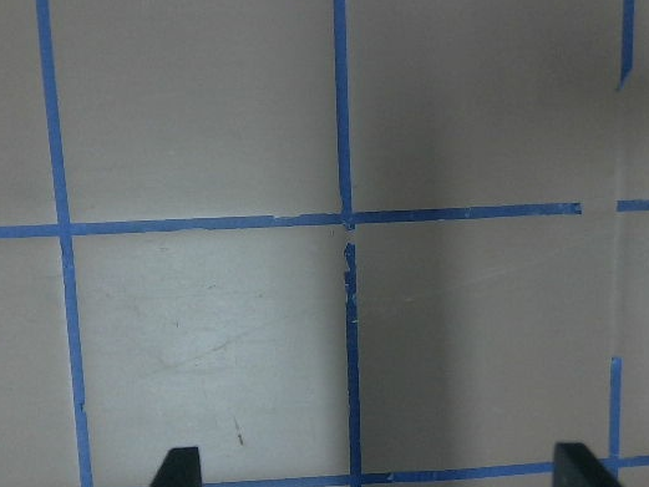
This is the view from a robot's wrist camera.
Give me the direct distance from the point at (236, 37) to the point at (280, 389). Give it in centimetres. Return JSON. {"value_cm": 30.2}
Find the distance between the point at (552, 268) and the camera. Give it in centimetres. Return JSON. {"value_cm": 51.0}
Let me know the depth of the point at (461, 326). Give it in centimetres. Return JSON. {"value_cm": 51.8}
